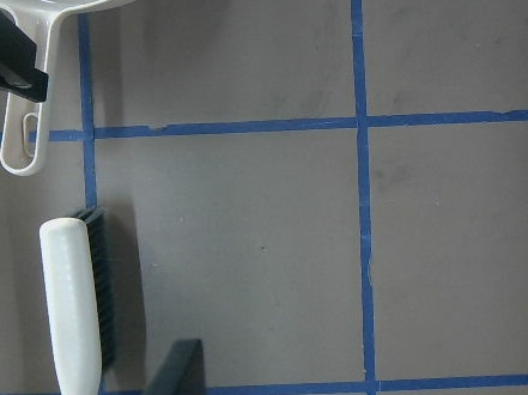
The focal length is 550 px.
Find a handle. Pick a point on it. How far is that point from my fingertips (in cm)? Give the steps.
Where the fingertips would meet: pixel (371, 352), depth: about 16.0 cm
Handle: pixel (67, 267), depth: about 44.1 cm
Forward = object depth - fingertip depth = 44.1 - 16.0 = 28.1 cm
Right of the fingertips: about -22.3 cm
Down from the fingertips: about 3.8 cm
Total distance = sqrt(forward^2 + right^2 + down^2) = sqrt(28.1^2 + (-22.3)^2 + 3.8^2) = 36.1 cm
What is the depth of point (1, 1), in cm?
44.3
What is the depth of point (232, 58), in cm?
49.1
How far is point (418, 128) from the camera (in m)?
0.493
